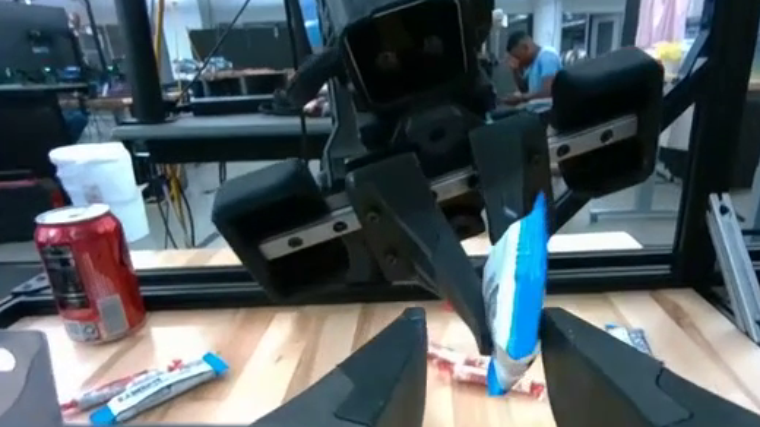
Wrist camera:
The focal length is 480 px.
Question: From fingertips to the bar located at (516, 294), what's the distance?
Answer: 0.020 metres

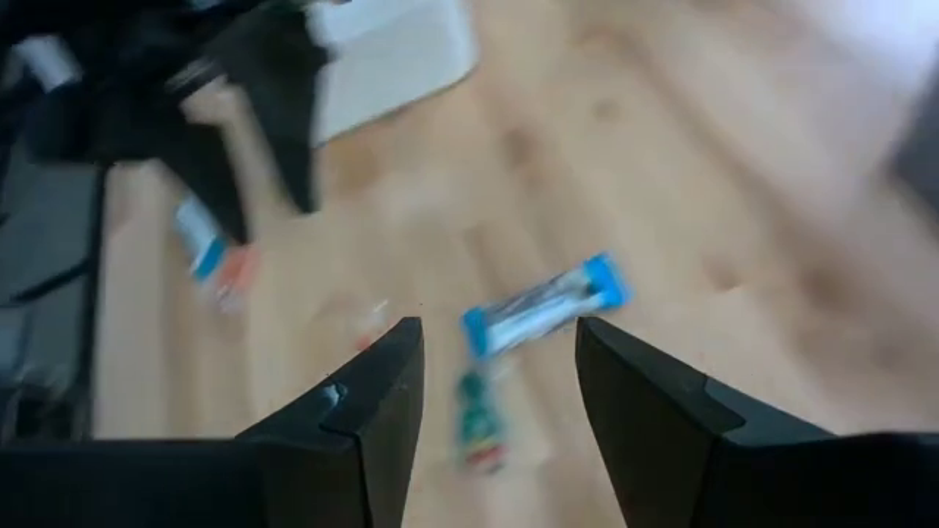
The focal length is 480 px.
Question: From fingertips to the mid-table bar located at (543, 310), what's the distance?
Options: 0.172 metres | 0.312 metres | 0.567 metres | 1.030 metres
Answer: 0.172 metres

